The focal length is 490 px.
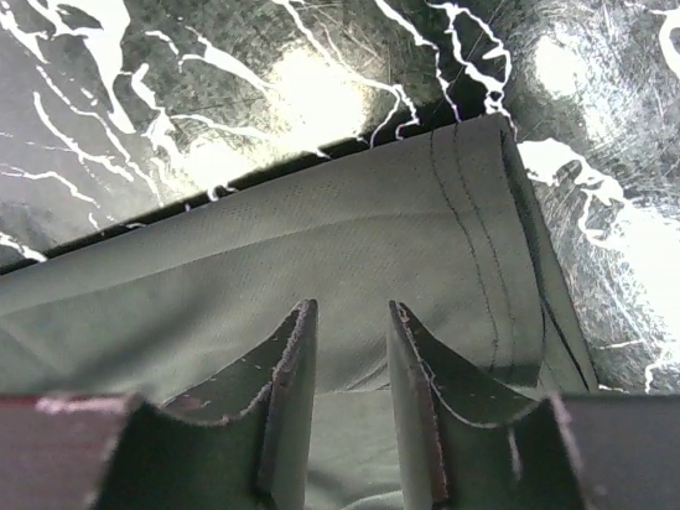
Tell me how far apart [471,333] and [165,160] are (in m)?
0.137

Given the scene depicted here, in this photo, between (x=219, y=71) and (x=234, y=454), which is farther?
(x=219, y=71)

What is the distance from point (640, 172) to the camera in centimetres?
13.8

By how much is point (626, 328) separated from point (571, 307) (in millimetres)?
24

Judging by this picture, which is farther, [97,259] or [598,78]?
[97,259]

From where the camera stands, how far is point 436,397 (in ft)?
0.251

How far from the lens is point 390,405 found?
250 mm

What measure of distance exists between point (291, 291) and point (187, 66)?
0.318 feet

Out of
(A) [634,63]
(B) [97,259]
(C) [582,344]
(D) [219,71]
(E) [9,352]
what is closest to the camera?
(A) [634,63]

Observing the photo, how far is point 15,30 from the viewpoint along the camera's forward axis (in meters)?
0.150

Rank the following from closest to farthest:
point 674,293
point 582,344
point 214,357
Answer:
point 674,293 < point 582,344 < point 214,357

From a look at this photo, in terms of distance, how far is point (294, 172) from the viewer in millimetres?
161

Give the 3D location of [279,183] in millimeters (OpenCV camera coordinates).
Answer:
(-20, -24, 164)

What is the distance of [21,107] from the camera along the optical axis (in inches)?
6.67

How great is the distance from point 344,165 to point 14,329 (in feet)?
0.748

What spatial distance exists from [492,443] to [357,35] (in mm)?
115

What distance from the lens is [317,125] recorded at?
0.494 feet

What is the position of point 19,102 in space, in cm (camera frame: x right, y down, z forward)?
(-11.0, -5.3, 16.8)

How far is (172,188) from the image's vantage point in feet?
0.593

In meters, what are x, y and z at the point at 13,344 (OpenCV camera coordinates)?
(-0.189, 0.052, 0.285)

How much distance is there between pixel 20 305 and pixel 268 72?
20.0 centimetres

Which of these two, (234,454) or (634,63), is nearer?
(234,454)

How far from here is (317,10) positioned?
12.8 centimetres
